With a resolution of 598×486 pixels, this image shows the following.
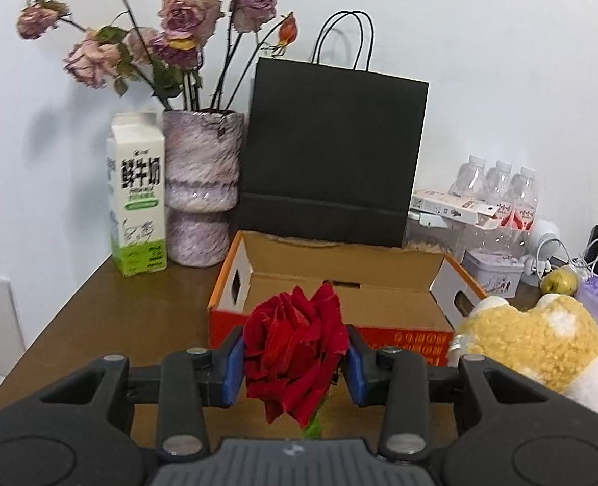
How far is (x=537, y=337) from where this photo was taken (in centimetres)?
15.7

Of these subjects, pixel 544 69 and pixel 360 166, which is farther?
pixel 544 69

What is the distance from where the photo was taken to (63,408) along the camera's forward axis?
6.2 cm

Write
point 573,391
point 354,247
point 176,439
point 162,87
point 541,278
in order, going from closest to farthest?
1. point 176,439
2. point 573,391
3. point 162,87
4. point 354,247
5. point 541,278

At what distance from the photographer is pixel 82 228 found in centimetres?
66.2

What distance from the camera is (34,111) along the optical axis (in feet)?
1.882

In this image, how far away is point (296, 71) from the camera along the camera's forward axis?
49.2 cm

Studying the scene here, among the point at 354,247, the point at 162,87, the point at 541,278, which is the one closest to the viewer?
the point at 162,87

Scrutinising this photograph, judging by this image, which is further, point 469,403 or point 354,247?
point 354,247

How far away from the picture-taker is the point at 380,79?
1.610ft

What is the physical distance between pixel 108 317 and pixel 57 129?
418 mm

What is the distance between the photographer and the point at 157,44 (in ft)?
1.237

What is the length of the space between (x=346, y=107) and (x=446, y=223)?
234 mm

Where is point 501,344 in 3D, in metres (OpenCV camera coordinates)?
(0.096, 0.048, 0.157)

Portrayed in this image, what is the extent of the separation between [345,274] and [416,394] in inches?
19.53

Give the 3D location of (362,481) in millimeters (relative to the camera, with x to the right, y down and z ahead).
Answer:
(10, 37, 51)

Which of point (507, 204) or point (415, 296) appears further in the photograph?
point (507, 204)

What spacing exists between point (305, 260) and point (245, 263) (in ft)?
0.296

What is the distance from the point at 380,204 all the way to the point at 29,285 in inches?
29.92

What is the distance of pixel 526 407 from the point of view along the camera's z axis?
6.4cm

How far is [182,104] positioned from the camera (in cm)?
51.6

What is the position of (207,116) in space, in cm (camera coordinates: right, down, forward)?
(-12.4, -17.1, 48.4)

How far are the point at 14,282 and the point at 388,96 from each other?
0.863m
